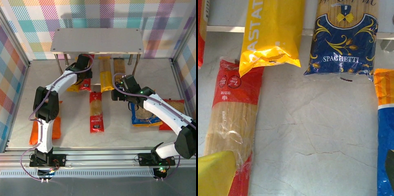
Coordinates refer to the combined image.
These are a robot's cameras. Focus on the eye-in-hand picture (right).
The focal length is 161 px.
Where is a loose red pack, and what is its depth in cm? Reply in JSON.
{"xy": [232, 122], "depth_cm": 25.0}
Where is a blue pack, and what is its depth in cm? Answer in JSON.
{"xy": [342, 45], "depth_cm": 18.0}
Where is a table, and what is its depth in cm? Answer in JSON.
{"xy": [314, 122], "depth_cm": 26.0}
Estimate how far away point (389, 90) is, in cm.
21.7
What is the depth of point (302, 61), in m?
0.282
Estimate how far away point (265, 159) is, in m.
0.261
